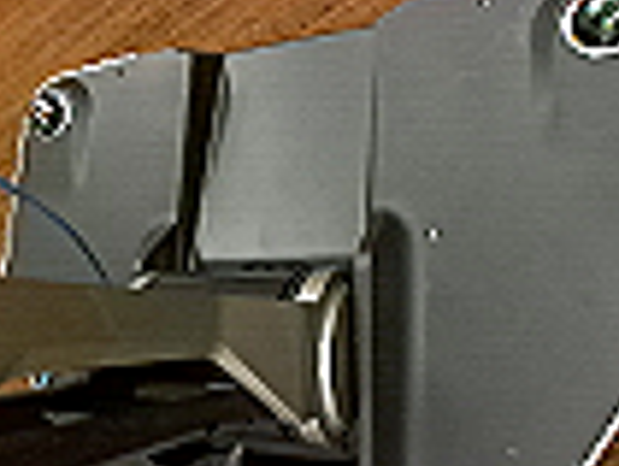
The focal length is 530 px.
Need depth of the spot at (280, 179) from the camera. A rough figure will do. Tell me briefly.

The range from the camera to the spot at (280, 179) is 513 mm.

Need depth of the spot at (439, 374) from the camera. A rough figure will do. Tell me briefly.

The range from the camera to the spot at (439, 374) is 384 mm.

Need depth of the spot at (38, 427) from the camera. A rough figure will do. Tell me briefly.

The range from the camera to the spot at (38, 427) is 218 mm.

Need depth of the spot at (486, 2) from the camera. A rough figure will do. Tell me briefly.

The range from the camera to the spot at (486, 2) is 437 mm.

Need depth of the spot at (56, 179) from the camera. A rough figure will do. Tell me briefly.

The range from the camera to the spot at (56, 179) is 581 mm.

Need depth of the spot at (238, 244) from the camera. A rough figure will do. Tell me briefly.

The range from the camera to the spot at (238, 244) is 510 mm.

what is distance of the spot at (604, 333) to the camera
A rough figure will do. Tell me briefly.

The depth of the spot at (604, 333) is 359 mm.

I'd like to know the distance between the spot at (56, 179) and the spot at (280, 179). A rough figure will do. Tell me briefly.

A string stretched from the spot at (56, 179) to the spot at (280, 179) would measure 253 mm.

